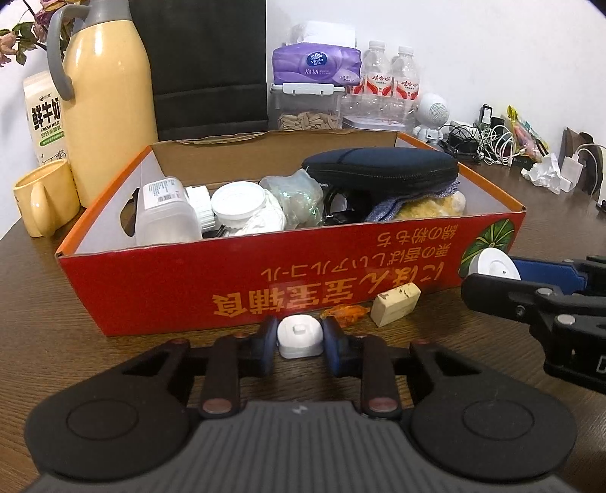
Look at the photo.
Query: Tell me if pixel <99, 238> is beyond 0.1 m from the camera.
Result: yes
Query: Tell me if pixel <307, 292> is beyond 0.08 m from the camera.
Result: yes
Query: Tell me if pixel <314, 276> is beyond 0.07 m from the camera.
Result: yes
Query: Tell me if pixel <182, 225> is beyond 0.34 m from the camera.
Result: no
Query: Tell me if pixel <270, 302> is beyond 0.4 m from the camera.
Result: no
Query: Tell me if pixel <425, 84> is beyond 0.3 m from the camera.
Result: yes
